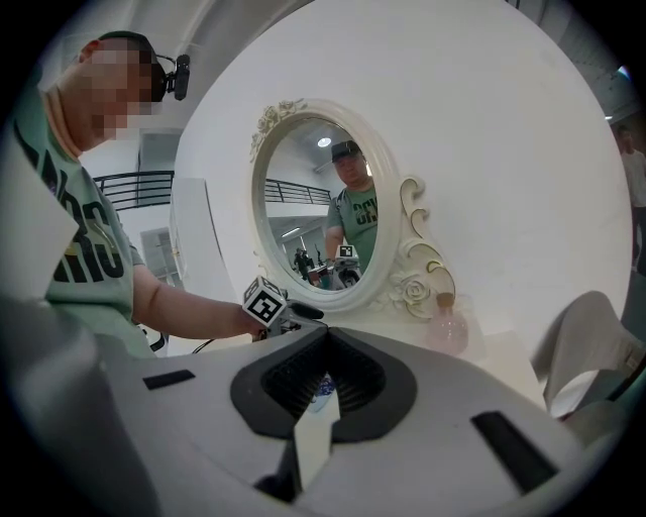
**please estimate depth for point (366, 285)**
About 36.1 cm.

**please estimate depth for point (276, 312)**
About 28.7 cm.

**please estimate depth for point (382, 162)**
About 27.8 cm.

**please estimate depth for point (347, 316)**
About 43.2 cm.

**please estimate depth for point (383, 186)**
About 29.0 cm.

